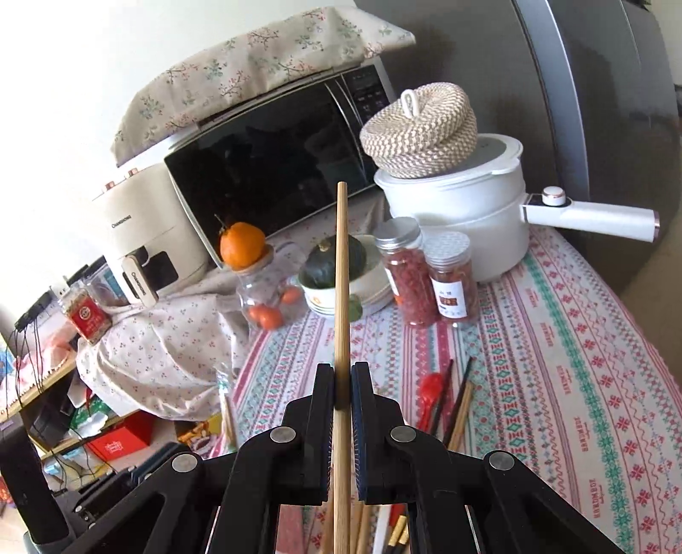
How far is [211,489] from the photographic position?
0.060 m

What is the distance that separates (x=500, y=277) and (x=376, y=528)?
15.39 inches

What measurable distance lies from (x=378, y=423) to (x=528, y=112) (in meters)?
0.612

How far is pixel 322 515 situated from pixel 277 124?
1.988 feet

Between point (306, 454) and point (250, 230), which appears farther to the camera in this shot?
point (250, 230)

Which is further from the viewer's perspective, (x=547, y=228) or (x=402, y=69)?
(x=402, y=69)

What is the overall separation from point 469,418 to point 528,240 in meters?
0.315

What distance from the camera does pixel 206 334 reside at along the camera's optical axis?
63.9 centimetres

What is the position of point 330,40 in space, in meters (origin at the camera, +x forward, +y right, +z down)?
(0.449, -0.021, -0.460)

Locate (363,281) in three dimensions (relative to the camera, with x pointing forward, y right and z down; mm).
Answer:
(449, 31, -7)

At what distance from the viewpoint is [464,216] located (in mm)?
377

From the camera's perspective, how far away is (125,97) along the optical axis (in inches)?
24.69

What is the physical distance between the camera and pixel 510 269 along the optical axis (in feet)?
1.471

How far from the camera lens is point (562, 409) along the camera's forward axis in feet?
0.799

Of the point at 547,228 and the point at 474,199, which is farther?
the point at 547,228

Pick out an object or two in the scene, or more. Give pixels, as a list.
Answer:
- chopstick [341,273]

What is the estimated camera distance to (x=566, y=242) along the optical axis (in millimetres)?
437

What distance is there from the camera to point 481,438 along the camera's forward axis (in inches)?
10.49
